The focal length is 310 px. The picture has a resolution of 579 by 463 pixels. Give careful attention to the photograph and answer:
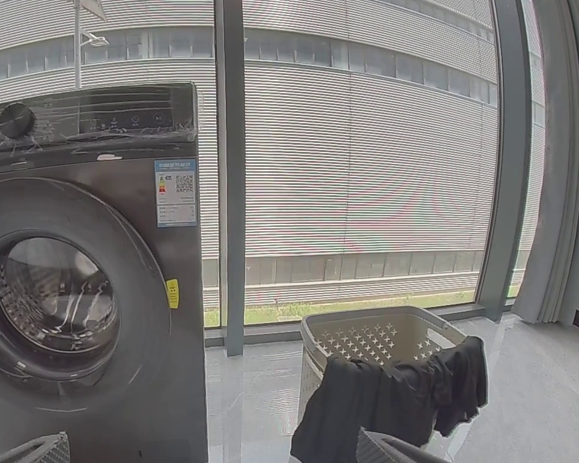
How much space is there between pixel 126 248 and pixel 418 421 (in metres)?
0.635

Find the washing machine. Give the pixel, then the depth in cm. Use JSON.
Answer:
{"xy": [62, 264], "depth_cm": 46.1}

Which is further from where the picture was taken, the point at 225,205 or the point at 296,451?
the point at 225,205

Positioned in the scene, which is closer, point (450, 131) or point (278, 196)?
point (278, 196)

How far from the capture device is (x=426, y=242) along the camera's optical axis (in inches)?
60.82

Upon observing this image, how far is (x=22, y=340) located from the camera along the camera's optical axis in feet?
1.489

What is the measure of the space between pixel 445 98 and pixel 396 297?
3.199ft

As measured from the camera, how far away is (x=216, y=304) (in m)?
1.215

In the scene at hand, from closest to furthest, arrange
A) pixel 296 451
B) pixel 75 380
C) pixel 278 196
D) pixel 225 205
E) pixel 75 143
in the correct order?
pixel 75 143 → pixel 75 380 → pixel 296 451 → pixel 225 205 → pixel 278 196

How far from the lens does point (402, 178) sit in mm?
1421

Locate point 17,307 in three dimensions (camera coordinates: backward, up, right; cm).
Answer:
(-44.0, -13.5, -51.8)

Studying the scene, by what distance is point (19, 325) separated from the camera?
0.449 metres

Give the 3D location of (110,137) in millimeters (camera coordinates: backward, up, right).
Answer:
(-421, 153, -264)

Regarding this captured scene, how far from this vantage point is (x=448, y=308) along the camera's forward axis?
65.09 inches

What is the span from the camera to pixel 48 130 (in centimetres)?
38.5

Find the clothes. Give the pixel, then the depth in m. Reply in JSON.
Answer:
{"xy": [389, 399], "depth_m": 0.537}

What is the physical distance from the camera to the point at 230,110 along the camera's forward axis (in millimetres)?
975

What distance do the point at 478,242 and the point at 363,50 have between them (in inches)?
45.49

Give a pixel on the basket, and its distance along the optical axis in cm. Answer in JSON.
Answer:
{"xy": [381, 337], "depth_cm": 84.8}

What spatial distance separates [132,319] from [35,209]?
9.97 inches
